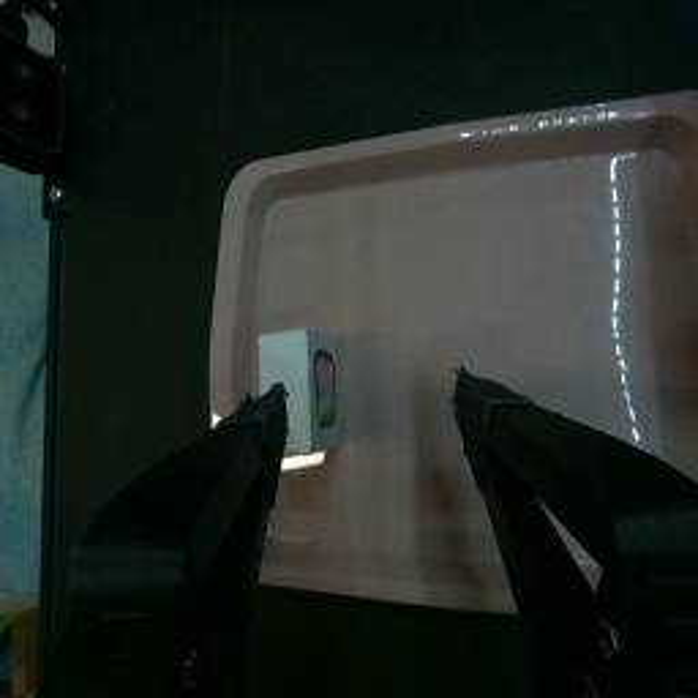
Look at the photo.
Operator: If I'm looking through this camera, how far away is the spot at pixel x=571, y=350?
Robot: 17.7 cm
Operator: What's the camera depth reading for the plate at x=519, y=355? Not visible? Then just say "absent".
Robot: 18.1 cm
